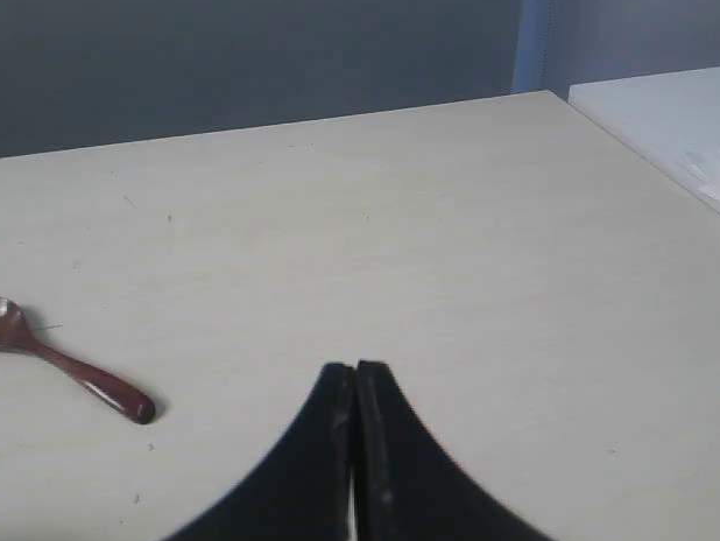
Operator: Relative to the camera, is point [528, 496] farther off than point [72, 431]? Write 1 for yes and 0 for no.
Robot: 0
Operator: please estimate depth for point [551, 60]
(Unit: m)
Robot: 0.939 metres
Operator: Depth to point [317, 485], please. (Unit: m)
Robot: 0.074 metres
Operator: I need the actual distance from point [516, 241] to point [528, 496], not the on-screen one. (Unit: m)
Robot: 0.212 metres
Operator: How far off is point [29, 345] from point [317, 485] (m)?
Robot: 0.361 metres
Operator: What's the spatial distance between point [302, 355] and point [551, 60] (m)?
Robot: 0.783 metres
